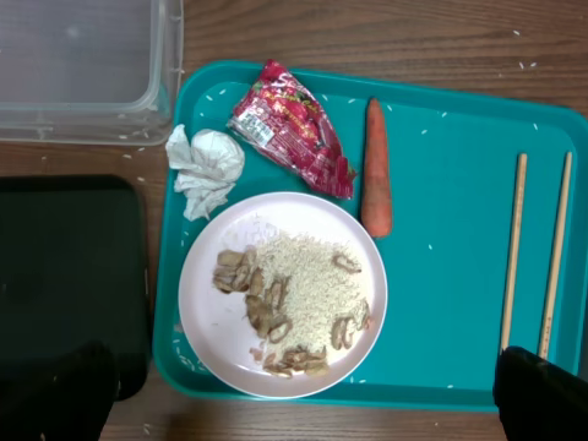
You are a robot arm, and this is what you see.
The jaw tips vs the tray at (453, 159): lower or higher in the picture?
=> Lower.
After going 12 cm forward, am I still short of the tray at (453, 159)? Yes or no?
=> Yes.
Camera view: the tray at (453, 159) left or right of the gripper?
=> Right.
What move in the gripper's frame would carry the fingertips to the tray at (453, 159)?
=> 14.4 cm to the right, 4.4 cm down, 30.6 cm forward.
